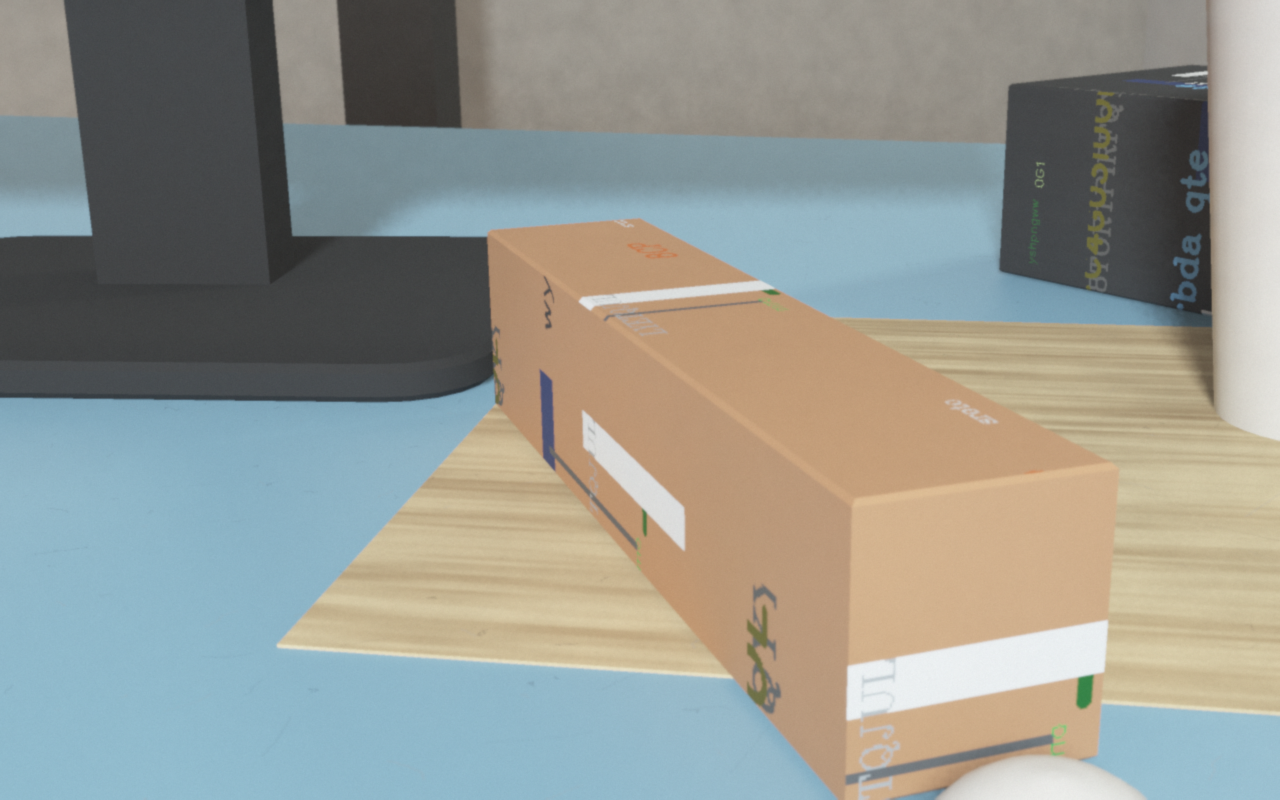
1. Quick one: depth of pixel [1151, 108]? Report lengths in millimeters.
462 mm
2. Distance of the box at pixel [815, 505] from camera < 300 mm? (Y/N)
Y
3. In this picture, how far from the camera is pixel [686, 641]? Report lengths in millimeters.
258 mm
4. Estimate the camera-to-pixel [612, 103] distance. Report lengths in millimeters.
3388 mm
